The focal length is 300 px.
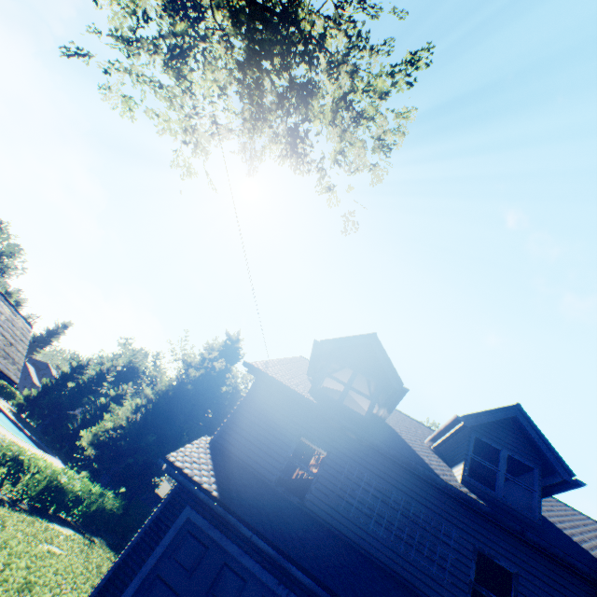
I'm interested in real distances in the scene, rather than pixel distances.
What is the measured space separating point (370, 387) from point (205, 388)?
29.2m

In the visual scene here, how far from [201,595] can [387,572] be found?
164 inches

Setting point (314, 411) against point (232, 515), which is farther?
point (314, 411)

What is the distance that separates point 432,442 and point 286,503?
19.4ft

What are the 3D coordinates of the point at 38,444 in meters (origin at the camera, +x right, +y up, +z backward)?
(-30.76, -17.29, -35.34)

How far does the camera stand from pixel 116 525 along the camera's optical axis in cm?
2312

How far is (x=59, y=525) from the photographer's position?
15.6 meters

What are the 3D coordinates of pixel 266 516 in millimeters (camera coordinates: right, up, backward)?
(-724, -4900, -6715)

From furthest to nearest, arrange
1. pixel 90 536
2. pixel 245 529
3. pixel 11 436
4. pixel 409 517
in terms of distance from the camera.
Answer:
pixel 11 436
pixel 90 536
pixel 409 517
pixel 245 529

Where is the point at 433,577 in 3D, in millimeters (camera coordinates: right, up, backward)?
(3117, -6460, -6902)

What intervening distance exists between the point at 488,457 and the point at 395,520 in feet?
17.9

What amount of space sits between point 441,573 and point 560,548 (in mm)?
3104

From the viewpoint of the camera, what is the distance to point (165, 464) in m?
6.73

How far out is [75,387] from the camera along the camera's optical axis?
1885 inches

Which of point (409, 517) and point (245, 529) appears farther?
point (409, 517)

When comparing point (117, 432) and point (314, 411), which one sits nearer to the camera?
point (314, 411)

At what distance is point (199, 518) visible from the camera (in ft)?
23.9

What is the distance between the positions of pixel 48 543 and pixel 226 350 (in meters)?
32.1

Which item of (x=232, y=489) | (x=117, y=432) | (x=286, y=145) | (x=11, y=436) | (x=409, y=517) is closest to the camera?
(x=232, y=489)

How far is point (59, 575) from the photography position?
8.31 meters

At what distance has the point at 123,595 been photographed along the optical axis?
6277mm

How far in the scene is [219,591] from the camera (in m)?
6.48

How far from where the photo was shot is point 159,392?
38.1 metres
